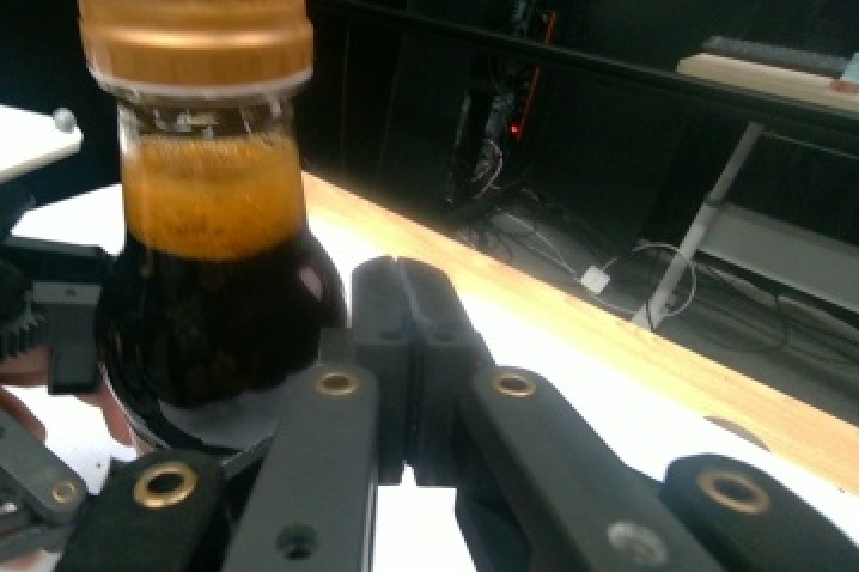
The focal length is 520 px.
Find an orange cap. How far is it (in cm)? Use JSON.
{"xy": [168, 46], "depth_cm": 8.1}
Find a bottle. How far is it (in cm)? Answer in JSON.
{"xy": [221, 293], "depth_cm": 10.6}
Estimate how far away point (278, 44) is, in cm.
8.8
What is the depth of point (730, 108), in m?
0.812
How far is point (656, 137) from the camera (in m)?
1.442
